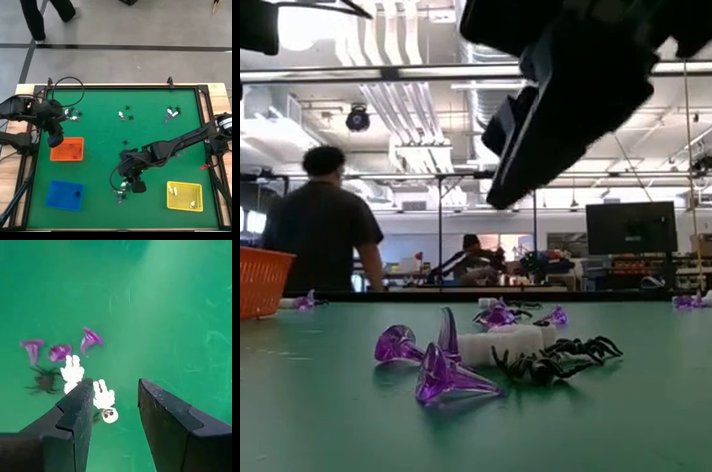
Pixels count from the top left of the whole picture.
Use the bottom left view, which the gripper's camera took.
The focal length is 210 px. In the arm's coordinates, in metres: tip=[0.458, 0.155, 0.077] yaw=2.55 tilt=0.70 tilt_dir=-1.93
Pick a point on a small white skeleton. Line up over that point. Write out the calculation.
Small white skeleton: pixel (103, 398)
Going straight down, the gripper lands at: (128, 403)
Gap right in the image: about -0.021 m
Gap up in the image: about 0.004 m
Image right, in the arm's axes = (cos(yaw), sin(yaw)) = (cos(2.55), sin(2.55)) = (-0.830, 0.558)
Image up, in the arm's axes = (-sin(yaw), cos(yaw)) = (-0.558, -0.830)
Move = gap right * image right + gap up * image up = -0.021 * (-0.830, 0.558) + 0.004 * (-0.558, -0.830) = (0.015, -0.015) m
New position = tip + move = (0.458, 0.155) + (0.015, -0.015) = (0.473, 0.140) m
Length of the move = sqrt(0.015^2 + (-0.015)^2) = 0.021 m
Already lined up (within 0.02 m)? 0.021 >= 0.02, so no
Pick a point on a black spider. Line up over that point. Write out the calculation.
Black spider: pixel (45, 378)
Going straight down, the gripper lands at: (128, 403)
Gap right in the image: about -0.074 m
Gap up in the image: about 0.022 m
Image right, in the arm's axes = (cos(yaw), sin(yaw)) = (cos(2.55), sin(2.55)) = (-0.830, 0.558)
Image up, in the arm's axes = (-sin(yaw), cos(yaw)) = (-0.558, -0.830)
Move = gap right * image right + gap up * image up = -0.074 * (-0.830, 0.558) + 0.022 * (-0.558, -0.830) = (0.049, -0.060) m
New position = tip + move = (0.458, 0.155) + (0.049, -0.060) = (0.507, 0.095) m
Length of the move = sqrt(0.049^2 + (-0.060)^2) = 0.077 m
Already lined up (within 0.02 m)? 0.077 >= 0.02, so no
